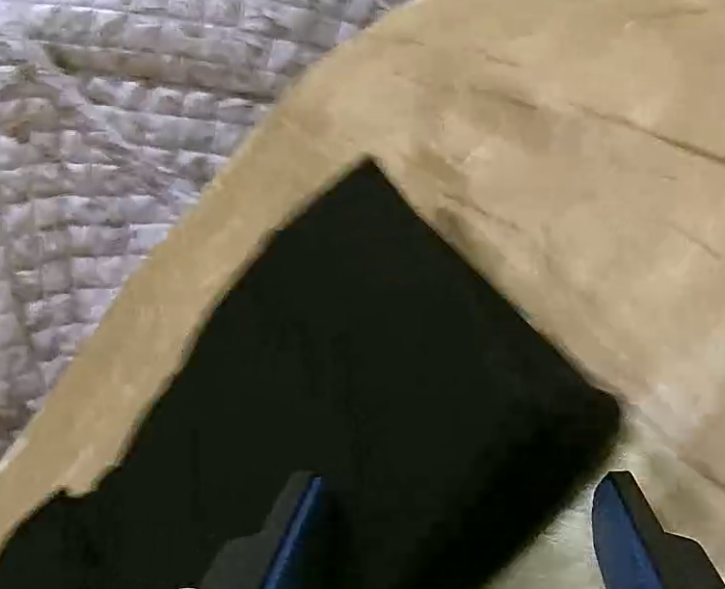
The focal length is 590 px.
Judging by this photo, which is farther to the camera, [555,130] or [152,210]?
[152,210]

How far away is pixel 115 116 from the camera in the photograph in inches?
19.65

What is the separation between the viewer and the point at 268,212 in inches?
13.77

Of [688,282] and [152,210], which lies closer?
[688,282]

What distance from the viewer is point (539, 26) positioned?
0.262m

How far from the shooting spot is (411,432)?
13.5 cm

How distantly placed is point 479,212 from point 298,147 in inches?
7.85

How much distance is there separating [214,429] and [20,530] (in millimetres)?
176

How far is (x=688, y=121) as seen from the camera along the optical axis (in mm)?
150

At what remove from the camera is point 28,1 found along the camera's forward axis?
1.399 ft

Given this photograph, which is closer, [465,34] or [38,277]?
[465,34]

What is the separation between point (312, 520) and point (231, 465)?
0.254ft

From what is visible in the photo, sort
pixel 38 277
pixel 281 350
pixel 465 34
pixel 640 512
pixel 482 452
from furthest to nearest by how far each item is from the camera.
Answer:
pixel 38 277
pixel 465 34
pixel 281 350
pixel 482 452
pixel 640 512

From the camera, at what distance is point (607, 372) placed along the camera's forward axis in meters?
0.124

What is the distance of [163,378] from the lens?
0.316 meters

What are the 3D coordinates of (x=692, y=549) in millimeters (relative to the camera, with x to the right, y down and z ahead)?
(51, 40, 77)

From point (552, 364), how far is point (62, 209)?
1.730ft

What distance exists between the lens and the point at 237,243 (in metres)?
0.359

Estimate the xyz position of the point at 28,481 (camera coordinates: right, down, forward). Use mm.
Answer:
(-283, 146, 420)

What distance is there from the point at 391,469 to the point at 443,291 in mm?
50

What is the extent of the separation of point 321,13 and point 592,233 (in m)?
0.454

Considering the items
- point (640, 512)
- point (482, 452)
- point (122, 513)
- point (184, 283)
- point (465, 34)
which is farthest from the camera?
point (184, 283)

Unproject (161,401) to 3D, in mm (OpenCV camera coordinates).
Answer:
(-90, 45, 250)
